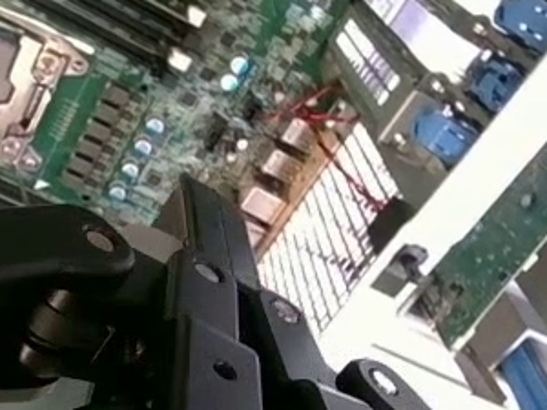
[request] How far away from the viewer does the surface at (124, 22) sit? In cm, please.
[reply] 32.0 cm
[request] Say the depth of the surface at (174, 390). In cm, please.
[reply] 8.0 cm
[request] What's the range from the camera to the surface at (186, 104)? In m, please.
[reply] 0.345 m
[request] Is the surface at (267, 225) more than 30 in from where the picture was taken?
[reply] Nope
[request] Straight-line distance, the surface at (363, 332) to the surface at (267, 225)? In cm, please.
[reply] 12.3 cm
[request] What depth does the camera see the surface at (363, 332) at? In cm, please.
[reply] 23.3 cm
